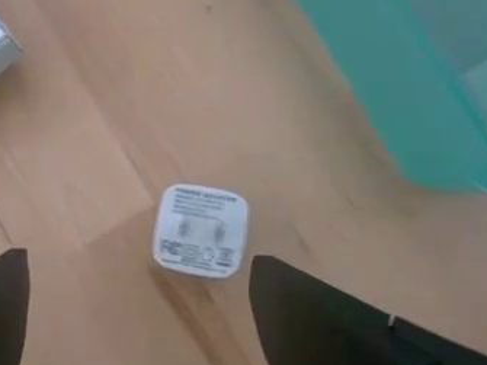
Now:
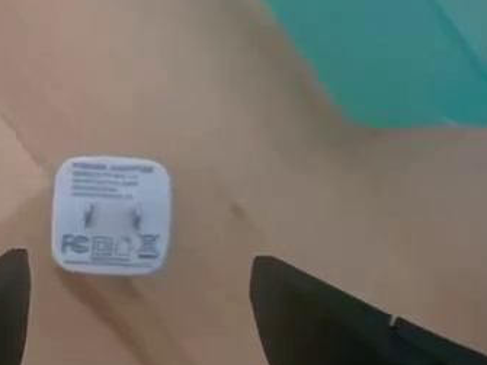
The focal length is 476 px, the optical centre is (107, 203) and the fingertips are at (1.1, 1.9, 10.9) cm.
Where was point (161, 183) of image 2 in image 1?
[242, 211]
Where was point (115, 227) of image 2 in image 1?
[202, 239]
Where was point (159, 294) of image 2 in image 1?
[227, 297]
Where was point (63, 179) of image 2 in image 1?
[167, 199]
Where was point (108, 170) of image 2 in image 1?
[201, 196]
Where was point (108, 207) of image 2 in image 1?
[198, 223]
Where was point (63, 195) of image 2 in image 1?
[166, 210]
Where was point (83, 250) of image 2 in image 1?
[176, 253]
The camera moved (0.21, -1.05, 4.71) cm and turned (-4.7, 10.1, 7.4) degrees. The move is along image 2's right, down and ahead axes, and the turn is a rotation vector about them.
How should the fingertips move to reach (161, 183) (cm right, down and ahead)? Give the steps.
Match in image 1: (242, 211)
Lens distortion: small
With the camera's turn undone = (242, 211) rotated by (4.7, -10.1, -7.4) degrees = (153, 161)
Parallax in y = 161 - 183 = -22 px
Pixels from centre = 161 - 203 = -42 px
Depth = (focal length * move down - pixels from centre * move ahead) / parallax = (476 * (-1.05) - (-42) * 4.71) / (-22) = (-499.8 - (-197.82)) / (-22) = -301.98 / (-22) = 13.7 cm
Right of the camera = (x - centre x) * depth / focal length = (161 - 107) * 13.7 / 476 = 1.6 cm
Down from the camera = (y - centre y) * depth / focal length = (183 - 203) * 13.7 / 476 = -0.6 cm
Offset = (right, down, depth) - fingertips = (1.6, -0.6, 13.7) - (1.1, 1.9, 10.9) = (0.5, -2.5, 2.8) cm
Is that point where the fingertips would close? no
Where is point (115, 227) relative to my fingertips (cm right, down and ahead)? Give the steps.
Match in image 1: (202, 239)
Lens distortion: small
With the camera's turn undone = (202, 239) rotated by (4.7, -10.1, -7.4) degrees = (118, 193)
Parallax in y = 193 - 227 = -34 px
Pixels from centre = 193 - 203 = -10 px
Depth = (focal length * move down - pixels from centre * move ahead) / parallax = (476 * (-1.05) - (-10) * 4.71) / (-34) = (-499.8 - (-47.1)) / (-34) = -452.7 / (-34) = 13.3 cm
Right of the camera = (x - centre x) * depth / focal length = (115 - 107) * 13.3 / 476 = 0.2 cm
Down from the camera = (y - centre y) * depth / focal length = (227 - 203) * 13.3 / 476 = 0.7 cm
Offset = (right, down, depth) - fingertips = (0.2, 0.7, 13.3) - (1.1, 1.9, 10.9) = (-0.9, -1.2, 2.4) cm
Is that point where the fingertips would close? no
